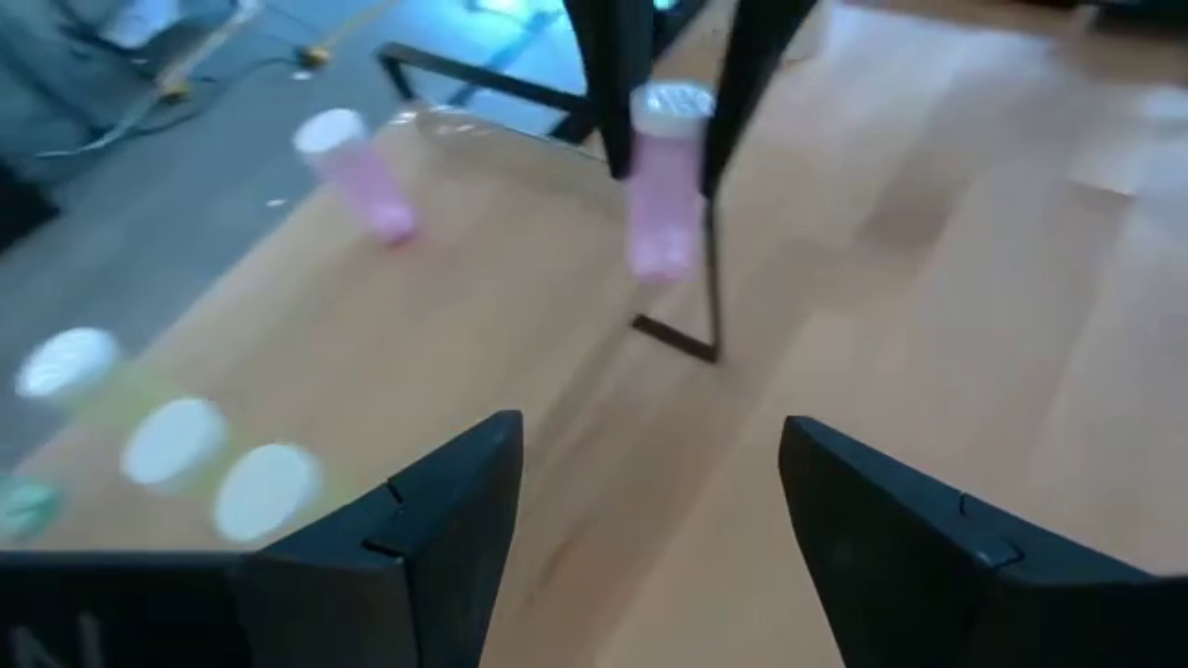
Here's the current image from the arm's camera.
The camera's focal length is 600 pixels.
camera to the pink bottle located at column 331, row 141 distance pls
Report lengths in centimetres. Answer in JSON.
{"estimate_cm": 24}
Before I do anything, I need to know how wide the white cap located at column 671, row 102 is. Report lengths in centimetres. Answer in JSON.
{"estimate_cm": 2}
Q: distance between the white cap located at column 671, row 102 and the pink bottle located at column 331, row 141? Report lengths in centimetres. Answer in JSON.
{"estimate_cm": 15}
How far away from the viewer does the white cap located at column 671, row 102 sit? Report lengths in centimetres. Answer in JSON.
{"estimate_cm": 17}
